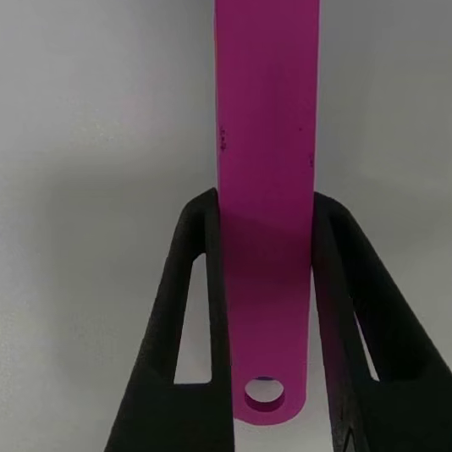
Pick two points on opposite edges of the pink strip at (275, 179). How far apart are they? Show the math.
Actual size ≈ 1.9 cm
Endpoints: (218, 179), (313, 179)
Size in pixels = 313 - 218 = 95 px
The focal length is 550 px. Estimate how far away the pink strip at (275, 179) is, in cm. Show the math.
Depth = focal length × actual size / size in pixels = 550 × 1.9 / 95 = 11.0 cm
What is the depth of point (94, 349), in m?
0.139
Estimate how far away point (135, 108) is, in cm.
13.2
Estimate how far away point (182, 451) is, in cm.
7.0
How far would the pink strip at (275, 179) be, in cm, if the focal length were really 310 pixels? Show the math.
Depth = focal length × actual size / size in pixels = 310 × 1.9 / 95 = 6.2 cm
